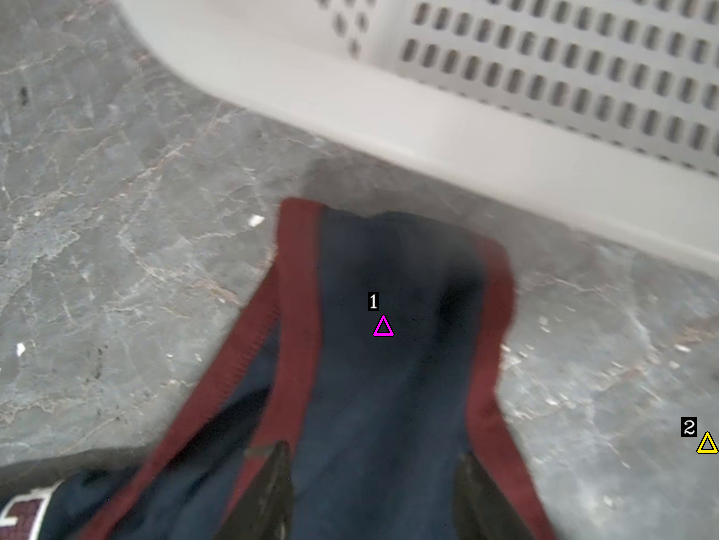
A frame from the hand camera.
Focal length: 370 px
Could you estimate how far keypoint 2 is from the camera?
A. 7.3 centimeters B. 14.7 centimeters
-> B.
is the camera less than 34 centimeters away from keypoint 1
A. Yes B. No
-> A.
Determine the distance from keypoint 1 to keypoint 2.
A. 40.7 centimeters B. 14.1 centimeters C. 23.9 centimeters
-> B.
